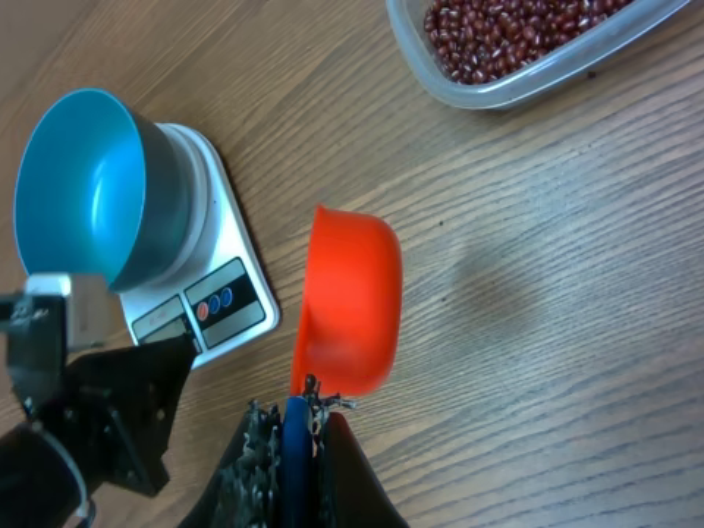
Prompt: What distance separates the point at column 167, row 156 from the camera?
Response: Roughly 342mm.

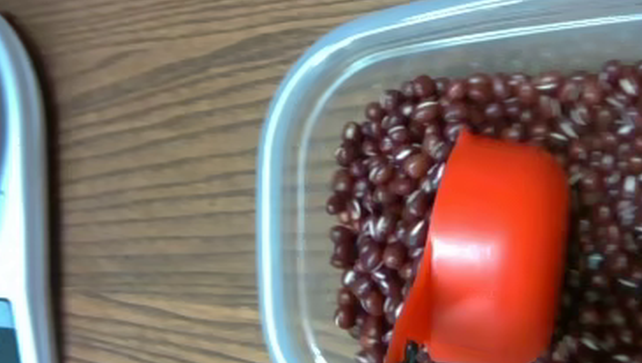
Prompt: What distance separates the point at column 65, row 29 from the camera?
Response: Roughly 320mm.

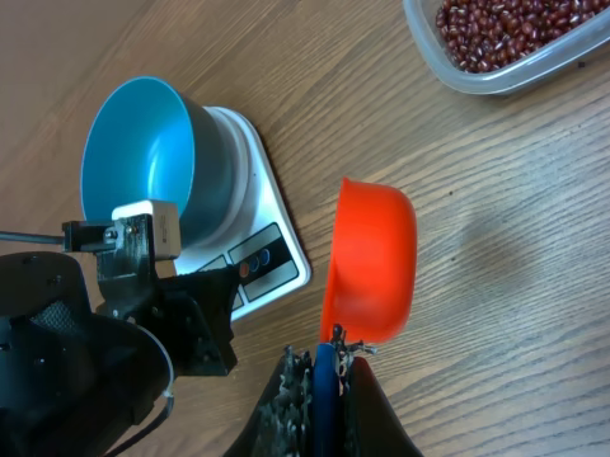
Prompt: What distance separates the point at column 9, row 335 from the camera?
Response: Roughly 178mm.

